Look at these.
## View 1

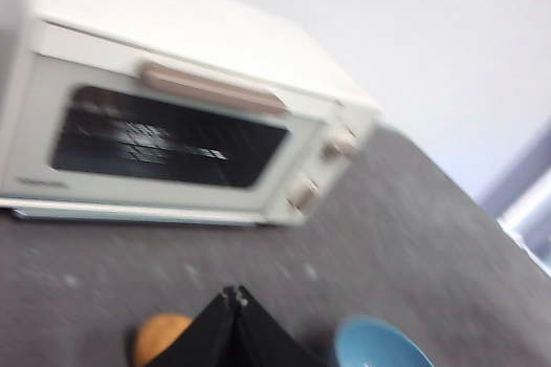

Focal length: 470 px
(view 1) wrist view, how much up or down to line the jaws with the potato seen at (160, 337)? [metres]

A correction of 0.146 metres down.

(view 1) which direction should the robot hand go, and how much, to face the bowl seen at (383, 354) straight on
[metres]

About 0.152 metres right and 0.241 metres down.

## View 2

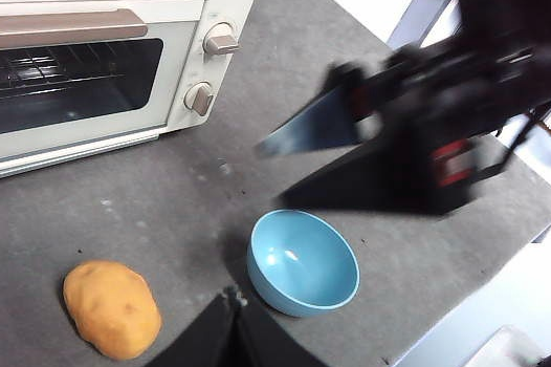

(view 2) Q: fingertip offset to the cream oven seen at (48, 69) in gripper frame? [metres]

The move is 0.161 metres left, 0.037 metres up and 0.324 metres forward.

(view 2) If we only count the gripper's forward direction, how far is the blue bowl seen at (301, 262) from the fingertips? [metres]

The blue bowl seen at (301, 262): 0.375 metres.

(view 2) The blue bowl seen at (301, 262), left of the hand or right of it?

Right, no doubt.

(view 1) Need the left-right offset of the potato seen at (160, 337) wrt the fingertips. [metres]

My estimate is 0.056 metres left.

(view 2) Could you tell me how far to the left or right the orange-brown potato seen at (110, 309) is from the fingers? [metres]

0.099 metres left, more or less.

